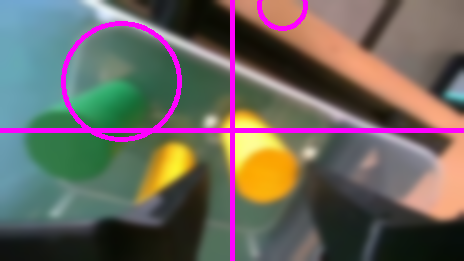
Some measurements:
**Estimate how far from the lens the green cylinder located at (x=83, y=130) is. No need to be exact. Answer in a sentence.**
The camera is separated from the green cylinder located at (x=83, y=130) by 0.09 meters.

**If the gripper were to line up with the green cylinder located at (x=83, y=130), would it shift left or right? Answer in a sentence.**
Relative to the gripper, the green cylinder located at (x=83, y=130) is on the left.

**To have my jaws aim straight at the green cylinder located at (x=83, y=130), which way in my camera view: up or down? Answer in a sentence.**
Pointing the TCP at the green cylinder located at (x=83, y=130) means moving it in the image up.

